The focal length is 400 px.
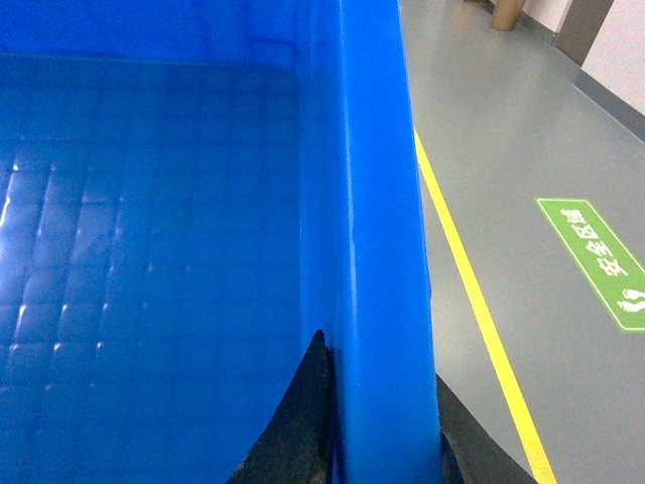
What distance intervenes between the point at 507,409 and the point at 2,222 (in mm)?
1251

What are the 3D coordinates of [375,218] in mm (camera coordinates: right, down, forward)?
(8, -6, 75)

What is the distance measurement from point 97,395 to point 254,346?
8.2cm

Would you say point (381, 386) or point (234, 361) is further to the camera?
point (234, 361)

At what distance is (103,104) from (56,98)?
0.096ft

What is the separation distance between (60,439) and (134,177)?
144 mm

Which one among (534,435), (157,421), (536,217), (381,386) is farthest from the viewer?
(536,217)

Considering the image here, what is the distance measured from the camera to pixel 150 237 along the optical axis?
0.232m

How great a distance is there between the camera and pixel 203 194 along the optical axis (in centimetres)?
24.2

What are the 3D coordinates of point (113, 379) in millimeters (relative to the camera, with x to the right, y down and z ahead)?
(-111, 67, 206)

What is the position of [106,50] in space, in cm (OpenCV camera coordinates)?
(-14.5, -12.9, 26.0)

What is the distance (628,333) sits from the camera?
138.7cm

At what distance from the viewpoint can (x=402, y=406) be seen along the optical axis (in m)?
0.066

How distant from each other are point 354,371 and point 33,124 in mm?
276

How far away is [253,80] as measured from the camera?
265mm

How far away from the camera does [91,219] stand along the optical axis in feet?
0.763

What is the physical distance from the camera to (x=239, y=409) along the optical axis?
207 mm

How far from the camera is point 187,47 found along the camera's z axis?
26.0cm

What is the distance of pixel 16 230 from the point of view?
22.7cm

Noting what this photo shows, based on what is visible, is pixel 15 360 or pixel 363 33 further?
pixel 15 360

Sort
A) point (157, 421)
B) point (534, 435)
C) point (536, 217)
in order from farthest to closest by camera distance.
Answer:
point (536, 217) > point (534, 435) > point (157, 421)

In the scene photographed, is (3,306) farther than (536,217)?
No

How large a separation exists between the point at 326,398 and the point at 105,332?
7.37 inches
